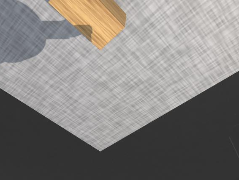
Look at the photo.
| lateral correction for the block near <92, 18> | left |
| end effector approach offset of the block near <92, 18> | 23.3 centimetres |
